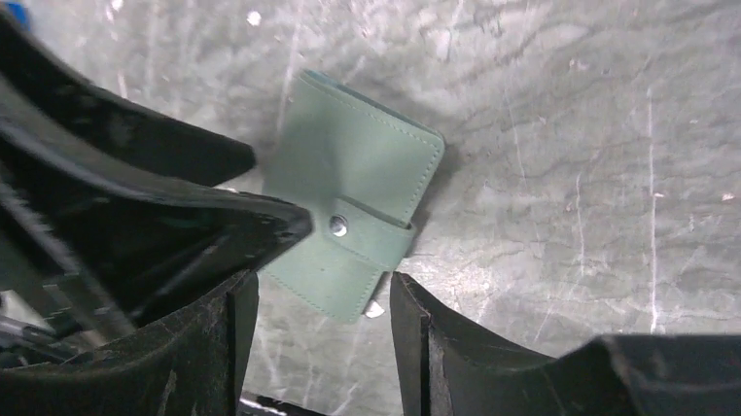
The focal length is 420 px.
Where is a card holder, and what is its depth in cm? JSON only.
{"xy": [347, 185], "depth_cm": 19.7}
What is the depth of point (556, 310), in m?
0.172
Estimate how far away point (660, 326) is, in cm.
15.5
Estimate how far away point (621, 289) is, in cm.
15.8
